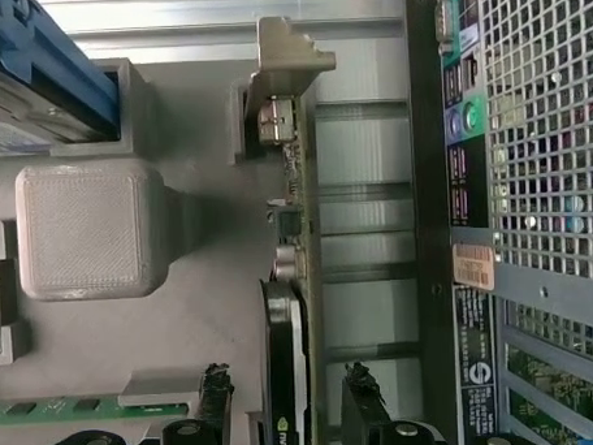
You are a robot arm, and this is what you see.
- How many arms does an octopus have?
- Eight
- How far away from the viewer does the grey holder at x=187, y=254 sit?
- 242 millimeters
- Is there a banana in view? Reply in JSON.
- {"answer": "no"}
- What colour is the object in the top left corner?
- Blue
- Estimate the camera's range to the point at x=423, y=249.
- 242 millimeters
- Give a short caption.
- Robot gripper above a graphics card beside a computer
- Distance of the point at x=204, y=129 from the lens?
- 242 millimeters
